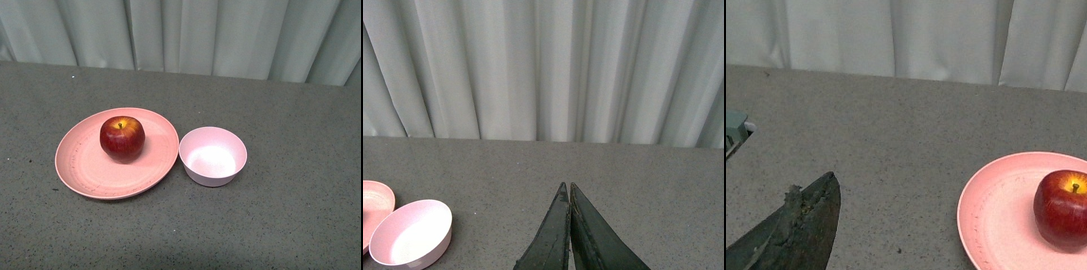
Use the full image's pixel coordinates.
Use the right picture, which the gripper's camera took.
Operator: What's the forward offset of the plate at (1006, 246) from the fingertips along the tool axis (inches)? Round it. Leave out the unit.
Robot: 8
Operator: how far to strafe and how far to raise or lower to aim at the plate at (1006, 246)
In inches, please. Round it. Leave out the unit. Use signs: + is right and up.
Robot: [2, -10]
Operator: fingertips to the apple at (1070, 209), forward component along the tool axis only (inches)? Round it. Leave out the unit.
Robot: 8
Operator: What lateral offset separates the apple at (1070, 209) from the gripper's fingertips (inches)? Round it. Leave out the unit. Use signs: + is right.
Robot: 4
